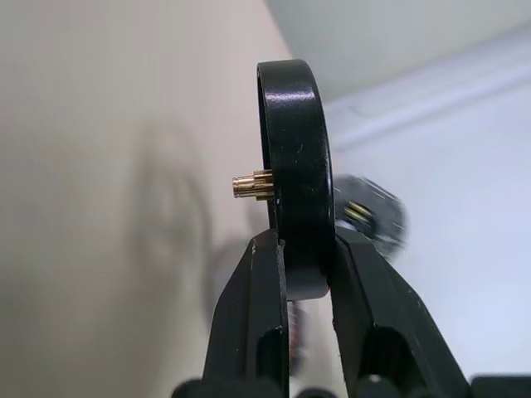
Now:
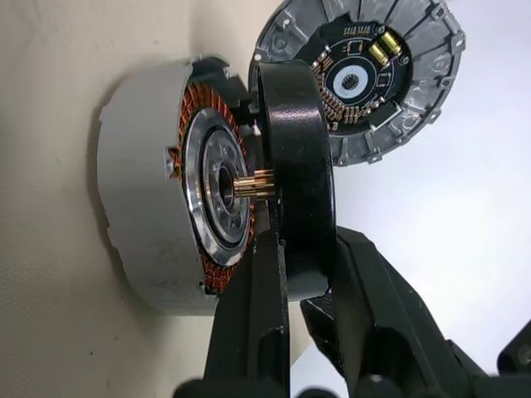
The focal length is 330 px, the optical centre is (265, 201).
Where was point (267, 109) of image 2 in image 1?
on the gripper
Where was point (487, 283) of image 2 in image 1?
out of view
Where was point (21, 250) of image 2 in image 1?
[179, 335]
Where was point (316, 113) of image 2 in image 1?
moved
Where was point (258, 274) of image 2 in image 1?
on the gripper
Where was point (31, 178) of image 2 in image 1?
[182, 302]
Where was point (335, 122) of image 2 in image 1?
hidden
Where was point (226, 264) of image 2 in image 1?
hidden
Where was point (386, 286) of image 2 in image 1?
on the gripper
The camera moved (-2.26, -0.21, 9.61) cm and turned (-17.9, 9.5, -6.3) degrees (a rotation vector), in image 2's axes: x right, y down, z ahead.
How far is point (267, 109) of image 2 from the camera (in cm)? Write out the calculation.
In image 1: it moves with the camera, so can't triangulate
Depth ≈ 9.2 cm
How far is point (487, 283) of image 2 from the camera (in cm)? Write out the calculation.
In image 1: out of view, so can't triangulate
Depth ≈ 51.0 cm
